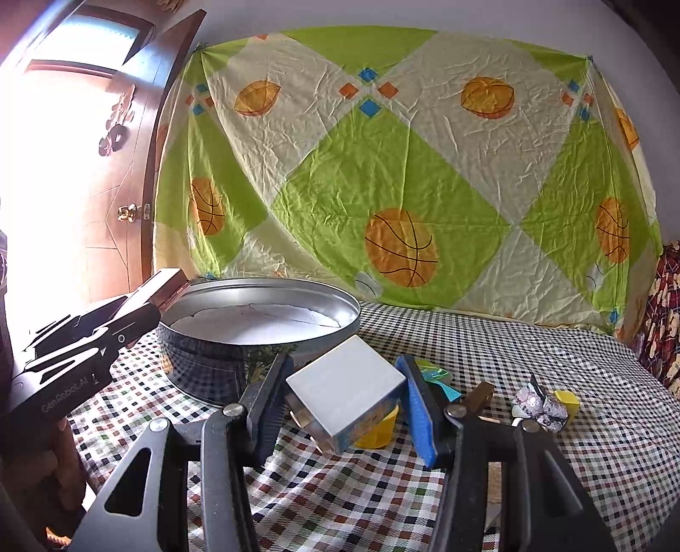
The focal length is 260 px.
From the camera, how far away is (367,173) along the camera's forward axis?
50.1 centimetres

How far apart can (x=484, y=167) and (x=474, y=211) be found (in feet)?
0.332

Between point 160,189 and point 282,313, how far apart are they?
61.4cm

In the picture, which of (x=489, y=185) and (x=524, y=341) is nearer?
(x=524, y=341)

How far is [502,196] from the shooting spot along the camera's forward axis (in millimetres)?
439

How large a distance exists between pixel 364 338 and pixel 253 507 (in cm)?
30.3

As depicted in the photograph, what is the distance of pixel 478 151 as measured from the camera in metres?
0.431

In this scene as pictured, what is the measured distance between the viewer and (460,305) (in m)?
0.523

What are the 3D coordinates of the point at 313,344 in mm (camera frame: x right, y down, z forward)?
(-25, 44, 217)

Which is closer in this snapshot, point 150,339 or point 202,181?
point 150,339

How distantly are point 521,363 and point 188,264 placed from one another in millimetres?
857

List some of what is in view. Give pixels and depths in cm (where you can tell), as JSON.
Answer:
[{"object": "yellow cup", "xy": [377, 429]}, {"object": "brown block", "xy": [163, 288], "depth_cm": 16.0}, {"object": "tin", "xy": [204, 365], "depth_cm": 19.2}, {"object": "small yellow cube", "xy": [567, 401]}, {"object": "white-topped box", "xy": [346, 388], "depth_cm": 9.3}]

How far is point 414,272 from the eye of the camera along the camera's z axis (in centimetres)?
52.5

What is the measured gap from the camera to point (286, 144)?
52.8 centimetres

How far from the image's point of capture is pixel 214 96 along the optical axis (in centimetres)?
53.8

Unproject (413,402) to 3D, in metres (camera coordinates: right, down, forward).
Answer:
(0.025, 0.038, 0.083)

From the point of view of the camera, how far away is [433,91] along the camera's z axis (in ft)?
1.385

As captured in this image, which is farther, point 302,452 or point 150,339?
point 150,339
